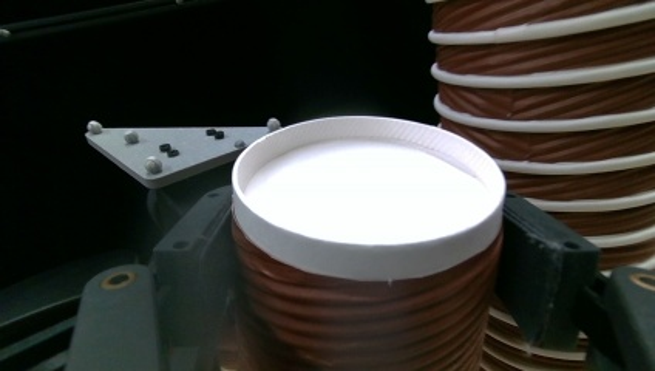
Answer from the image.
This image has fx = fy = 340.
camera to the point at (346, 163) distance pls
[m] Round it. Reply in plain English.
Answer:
The depth of the point at (346, 163) is 0.09 meters.
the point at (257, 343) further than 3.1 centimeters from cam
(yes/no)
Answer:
yes
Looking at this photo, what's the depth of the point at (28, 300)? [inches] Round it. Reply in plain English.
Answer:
The range from the camera to the point at (28, 300) is 14 inches.
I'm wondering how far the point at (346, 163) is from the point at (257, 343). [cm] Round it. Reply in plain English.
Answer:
distance from the point at (257, 343) to the point at (346, 163) is roughly 5 centimeters
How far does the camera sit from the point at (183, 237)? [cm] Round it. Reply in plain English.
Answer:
The point at (183, 237) lies at roughly 7 centimeters from the camera.
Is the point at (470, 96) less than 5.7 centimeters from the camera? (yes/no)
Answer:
no
